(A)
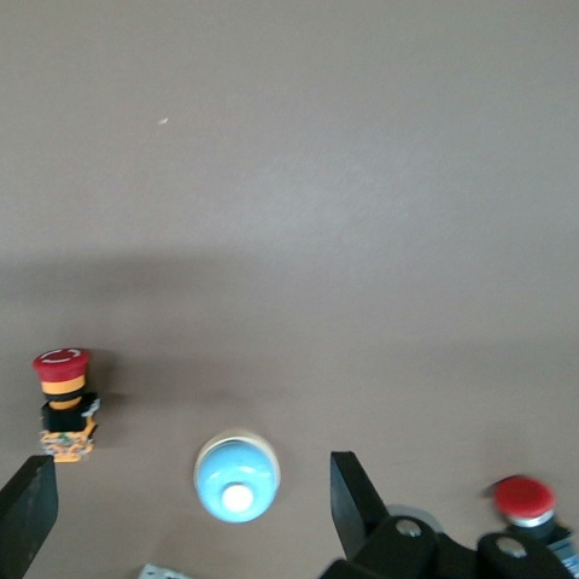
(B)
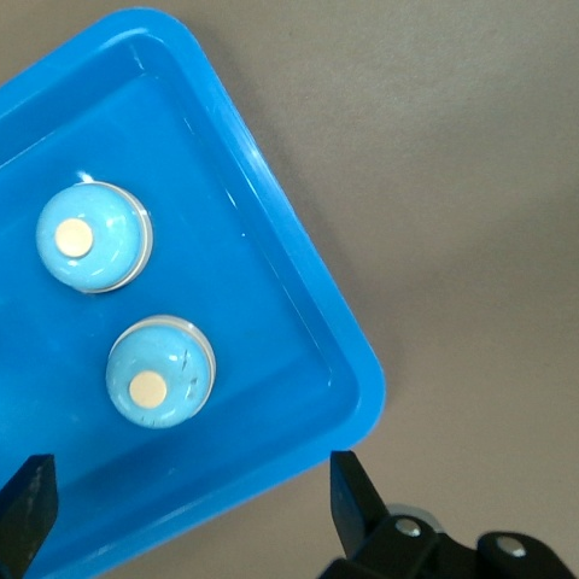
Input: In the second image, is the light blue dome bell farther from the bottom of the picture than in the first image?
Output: yes
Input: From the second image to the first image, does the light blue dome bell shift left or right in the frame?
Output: right
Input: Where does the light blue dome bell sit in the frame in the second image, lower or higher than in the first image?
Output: higher
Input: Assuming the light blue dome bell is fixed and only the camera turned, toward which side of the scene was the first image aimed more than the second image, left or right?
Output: left
